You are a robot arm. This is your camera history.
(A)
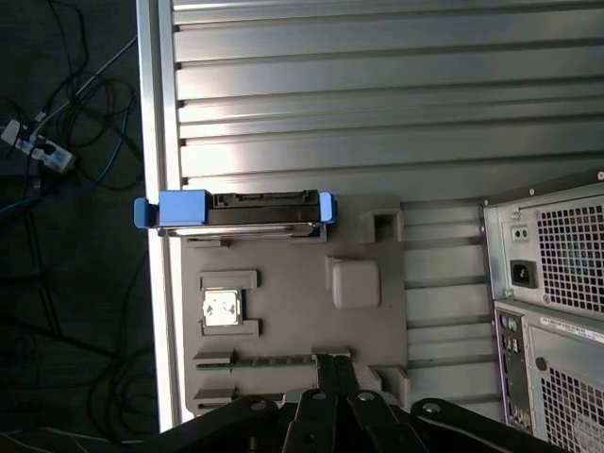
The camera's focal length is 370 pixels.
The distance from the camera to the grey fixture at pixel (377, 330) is 36.5 cm.
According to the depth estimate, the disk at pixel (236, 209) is 21.8 cm from the camera.
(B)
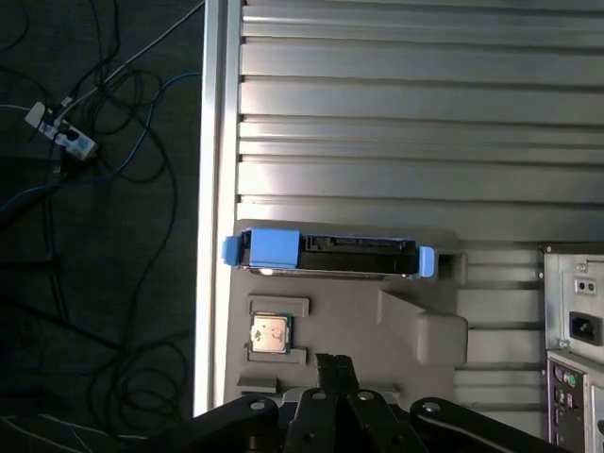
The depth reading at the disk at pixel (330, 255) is 20.6 cm.
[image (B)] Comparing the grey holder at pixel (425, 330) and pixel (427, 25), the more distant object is pixel (427, 25).
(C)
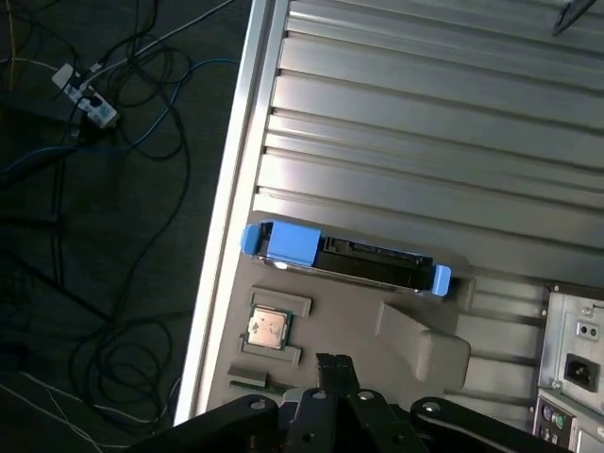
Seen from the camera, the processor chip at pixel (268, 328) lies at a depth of 33.8 cm.
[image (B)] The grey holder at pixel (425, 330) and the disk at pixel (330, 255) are 7.3 cm apart.
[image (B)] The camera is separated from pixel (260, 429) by 10.4 cm.
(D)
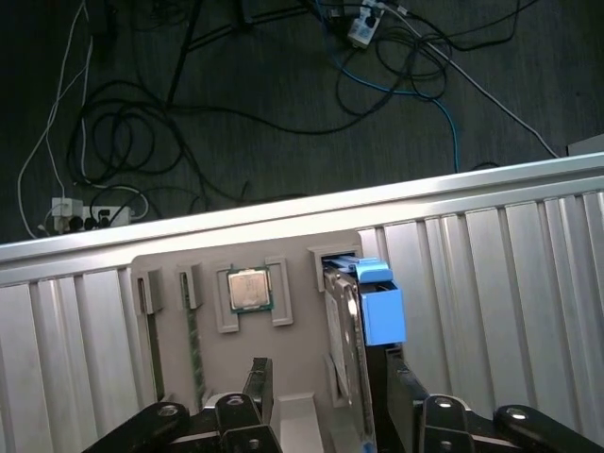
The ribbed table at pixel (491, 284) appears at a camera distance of 34.6 cm.
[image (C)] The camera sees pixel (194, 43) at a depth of 115.4 cm.
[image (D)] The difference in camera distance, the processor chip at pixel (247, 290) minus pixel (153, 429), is 22.5 cm.
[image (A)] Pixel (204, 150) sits 37.5 cm from the camera.
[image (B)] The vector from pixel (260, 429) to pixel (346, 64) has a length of 34.5 cm.
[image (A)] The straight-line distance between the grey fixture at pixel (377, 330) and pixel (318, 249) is 9.9 cm.
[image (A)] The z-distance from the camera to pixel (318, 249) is 36.5 cm.
